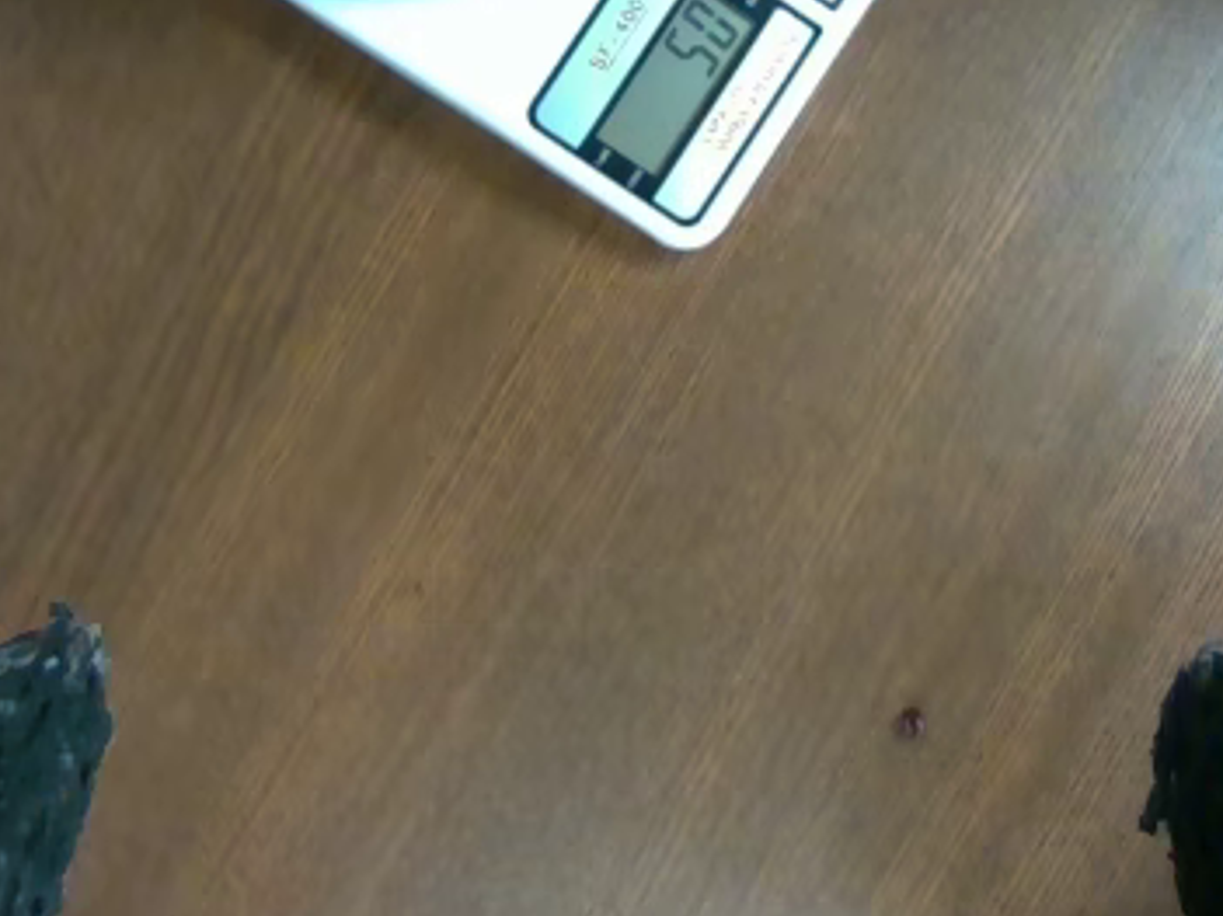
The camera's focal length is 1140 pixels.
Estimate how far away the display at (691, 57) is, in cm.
31.3
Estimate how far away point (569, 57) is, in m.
0.308
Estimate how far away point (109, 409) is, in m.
0.324
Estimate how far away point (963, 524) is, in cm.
32.4
